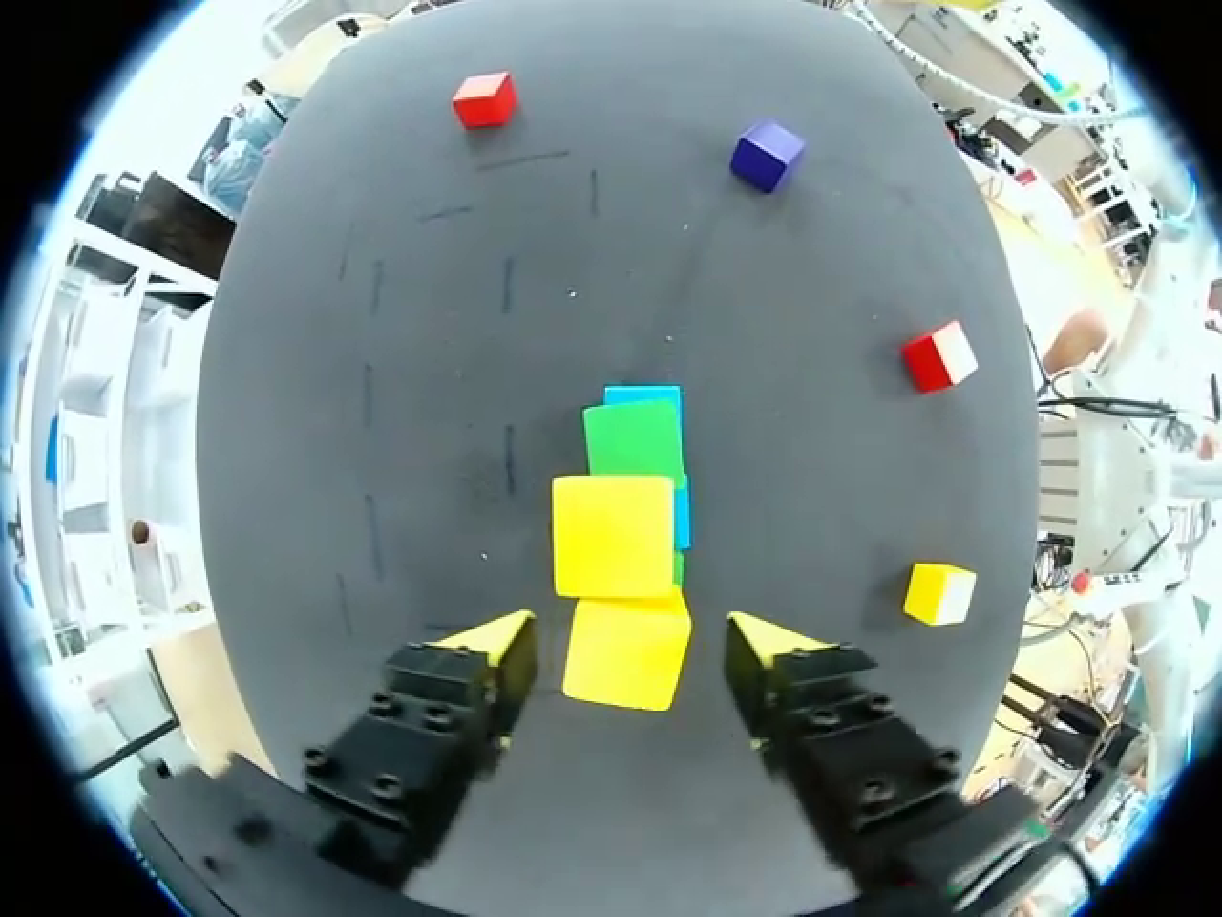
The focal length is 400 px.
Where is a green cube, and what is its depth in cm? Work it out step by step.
Pixel: (634, 438)
Edge pixels: (587, 444), (680, 444)
Size in the image = 680 - 587 = 93 px
Actual size ≈ 3.0 cm
Depth = focal length · actual size / size in the image = 400 · 3.0 / 93 = 12.9 cm
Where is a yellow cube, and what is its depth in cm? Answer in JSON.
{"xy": [940, 587], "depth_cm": 16.1}
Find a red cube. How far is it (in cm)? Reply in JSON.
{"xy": [940, 358], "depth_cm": 15.9}
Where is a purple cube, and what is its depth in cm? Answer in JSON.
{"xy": [770, 151], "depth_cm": 15.6}
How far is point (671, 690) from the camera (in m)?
0.098
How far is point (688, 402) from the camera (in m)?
0.187
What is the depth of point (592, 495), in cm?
9.8
